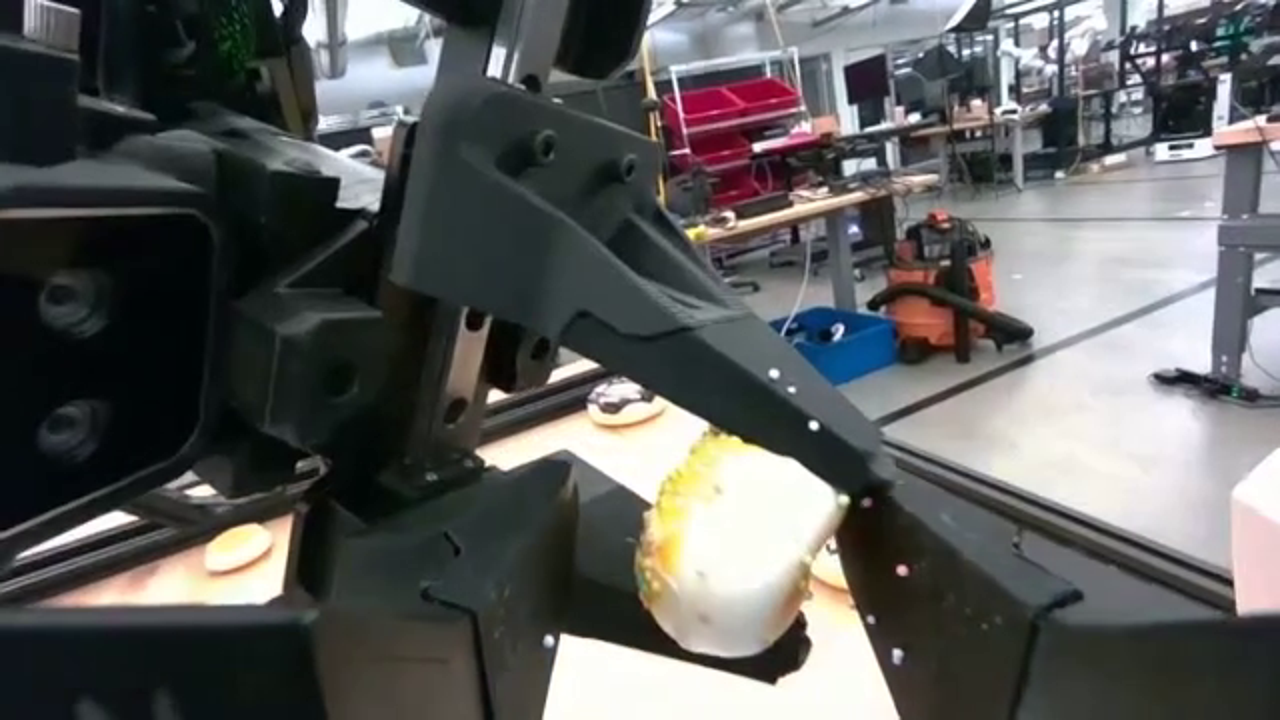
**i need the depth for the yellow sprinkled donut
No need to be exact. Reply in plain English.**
About 88 mm from the camera.

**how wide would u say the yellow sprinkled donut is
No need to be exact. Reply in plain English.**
About 26 mm, judging by the image.

